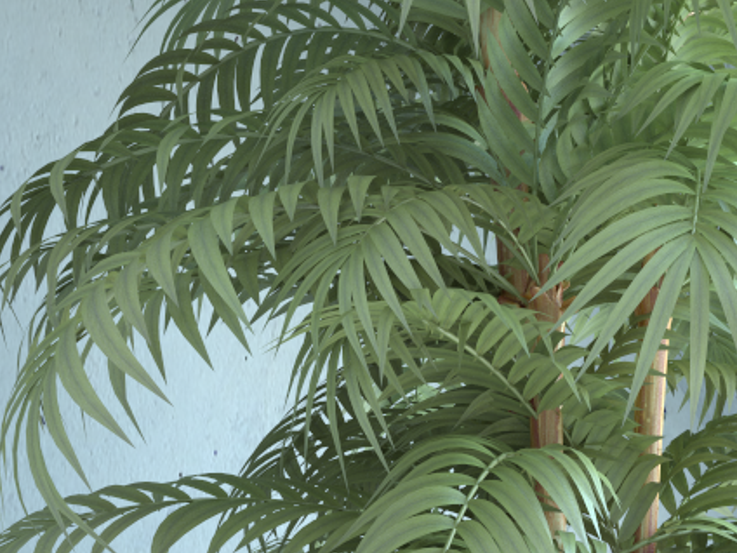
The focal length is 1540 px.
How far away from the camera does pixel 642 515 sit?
1206 millimetres

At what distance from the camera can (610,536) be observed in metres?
1.21

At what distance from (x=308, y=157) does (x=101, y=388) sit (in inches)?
39.5

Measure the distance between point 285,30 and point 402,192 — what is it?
0.32 metres

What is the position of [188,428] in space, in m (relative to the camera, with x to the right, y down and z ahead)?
(-0.26, 0.22, 2.22)

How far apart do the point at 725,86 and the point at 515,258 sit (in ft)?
0.91

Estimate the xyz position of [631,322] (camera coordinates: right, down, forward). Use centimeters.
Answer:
(21, 4, 123)

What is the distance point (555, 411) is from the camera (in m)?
1.17

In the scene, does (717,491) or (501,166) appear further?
(717,491)

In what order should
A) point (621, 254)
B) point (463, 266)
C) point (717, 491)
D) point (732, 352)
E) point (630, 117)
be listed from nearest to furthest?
point (621, 254) → point (630, 117) → point (463, 266) → point (717, 491) → point (732, 352)

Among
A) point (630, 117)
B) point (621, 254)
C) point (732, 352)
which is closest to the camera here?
point (621, 254)

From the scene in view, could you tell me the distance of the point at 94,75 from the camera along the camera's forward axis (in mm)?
2194

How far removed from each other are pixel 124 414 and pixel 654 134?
127cm

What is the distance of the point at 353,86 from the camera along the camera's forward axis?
112 cm

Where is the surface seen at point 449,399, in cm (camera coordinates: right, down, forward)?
(6, 9, 116)

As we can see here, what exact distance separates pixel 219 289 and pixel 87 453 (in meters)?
1.27

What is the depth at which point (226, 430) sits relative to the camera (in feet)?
7.38

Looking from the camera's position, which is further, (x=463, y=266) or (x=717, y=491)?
(x=717, y=491)

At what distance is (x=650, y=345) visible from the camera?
820 millimetres

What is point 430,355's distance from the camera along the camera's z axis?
1085 millimetres

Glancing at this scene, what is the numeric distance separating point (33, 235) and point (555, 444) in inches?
17.3

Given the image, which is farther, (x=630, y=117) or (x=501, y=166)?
(x=501, y=166)

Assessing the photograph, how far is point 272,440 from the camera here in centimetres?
138
